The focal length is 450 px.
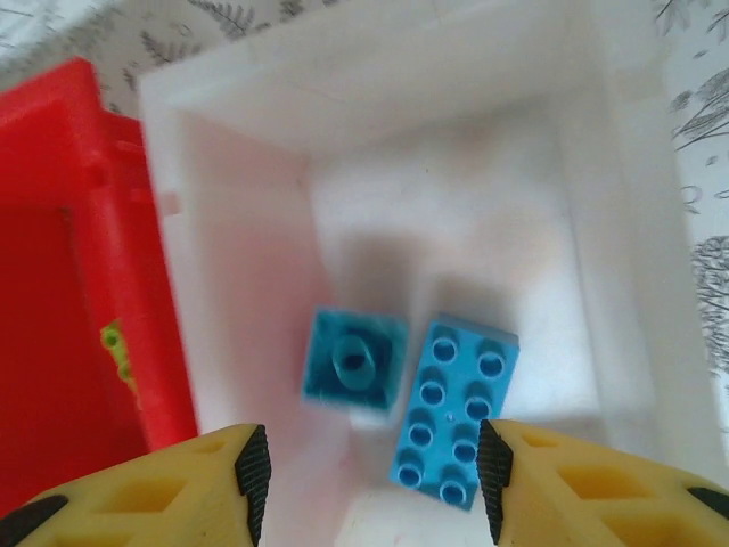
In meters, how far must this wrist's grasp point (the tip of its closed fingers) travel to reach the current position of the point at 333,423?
0.084

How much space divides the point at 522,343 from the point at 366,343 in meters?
0.062

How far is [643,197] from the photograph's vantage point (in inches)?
3.43

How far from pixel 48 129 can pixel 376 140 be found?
0.114 m

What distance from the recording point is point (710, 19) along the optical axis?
0.144m

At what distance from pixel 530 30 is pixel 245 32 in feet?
0.441

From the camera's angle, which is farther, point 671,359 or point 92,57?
point 92,57

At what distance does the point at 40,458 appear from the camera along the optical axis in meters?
0.188

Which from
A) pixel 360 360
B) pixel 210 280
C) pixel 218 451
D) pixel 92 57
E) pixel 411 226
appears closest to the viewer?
pixel 218 451

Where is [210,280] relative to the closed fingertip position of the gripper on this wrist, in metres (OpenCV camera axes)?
(-0.043, -0.034, 0.026)

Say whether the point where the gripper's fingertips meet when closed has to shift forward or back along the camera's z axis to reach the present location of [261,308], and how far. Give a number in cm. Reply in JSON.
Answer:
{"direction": "forward", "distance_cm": 4.5}

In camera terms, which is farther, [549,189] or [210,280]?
[549,189]

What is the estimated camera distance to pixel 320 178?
0.614 ft

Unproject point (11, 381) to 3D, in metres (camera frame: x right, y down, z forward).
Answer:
(-0.151, 0.046, 0.186)

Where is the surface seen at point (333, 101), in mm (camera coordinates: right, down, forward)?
(-10, -49, 126)

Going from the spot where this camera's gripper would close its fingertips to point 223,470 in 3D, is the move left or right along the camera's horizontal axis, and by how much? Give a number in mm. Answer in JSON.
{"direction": "left", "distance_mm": 24}

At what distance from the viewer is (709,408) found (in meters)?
0.086

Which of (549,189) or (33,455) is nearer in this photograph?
(549,189)

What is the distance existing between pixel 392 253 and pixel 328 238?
28 millimetres

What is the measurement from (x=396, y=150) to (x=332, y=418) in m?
0.108

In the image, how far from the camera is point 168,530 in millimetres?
55

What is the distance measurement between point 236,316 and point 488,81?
105 mm

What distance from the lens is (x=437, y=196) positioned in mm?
173

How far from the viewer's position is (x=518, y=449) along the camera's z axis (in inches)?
2.95

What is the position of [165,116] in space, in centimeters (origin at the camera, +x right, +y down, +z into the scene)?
(-5.3, -4.1, 11.6)

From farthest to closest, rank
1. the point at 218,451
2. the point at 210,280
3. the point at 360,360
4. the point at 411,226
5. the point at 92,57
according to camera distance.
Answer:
the point at 92,57, the point at 411,226, the point at 360,360, the point at 210,280, the point at 218,451

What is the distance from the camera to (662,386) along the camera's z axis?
0.291 ft
